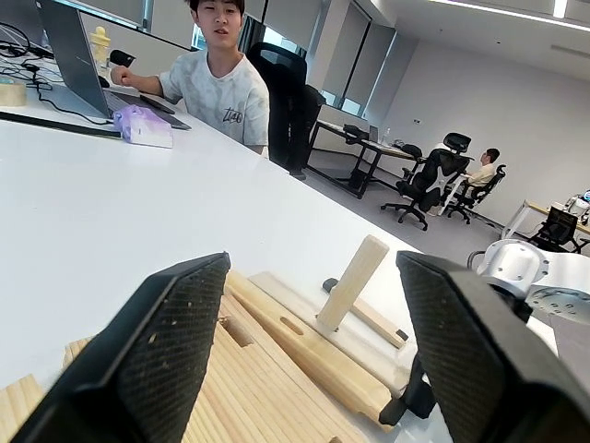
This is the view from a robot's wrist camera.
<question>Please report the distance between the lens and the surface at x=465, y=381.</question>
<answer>6.0 centimetres.</answer>
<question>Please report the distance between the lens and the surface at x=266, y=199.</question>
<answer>61.9 centimetres.</answer>
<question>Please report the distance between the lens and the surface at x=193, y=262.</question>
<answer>8.1 centimetres.</answer>
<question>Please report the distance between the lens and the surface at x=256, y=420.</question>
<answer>19.8 centimetres.</answer>
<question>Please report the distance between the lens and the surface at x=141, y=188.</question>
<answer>46.6 centimetres.</answer>
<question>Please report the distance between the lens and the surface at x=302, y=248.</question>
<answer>48.6 centimetres.</answer>
